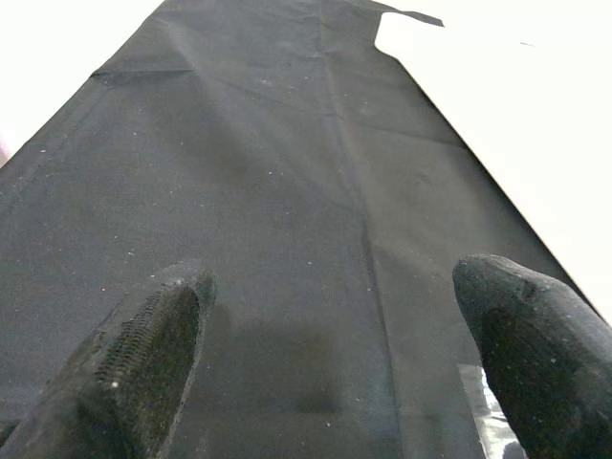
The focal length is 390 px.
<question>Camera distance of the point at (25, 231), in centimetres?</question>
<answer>17.9 cm</answer>
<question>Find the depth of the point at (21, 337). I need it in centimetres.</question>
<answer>14.8 cm</answer>
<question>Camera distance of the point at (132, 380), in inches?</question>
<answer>2.4 in</answer>
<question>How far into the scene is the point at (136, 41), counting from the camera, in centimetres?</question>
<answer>32.1 cm</answer>
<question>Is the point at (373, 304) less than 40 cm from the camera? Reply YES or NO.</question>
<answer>YES</answer>
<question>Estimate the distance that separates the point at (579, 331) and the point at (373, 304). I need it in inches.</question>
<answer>5.1 in</answer>
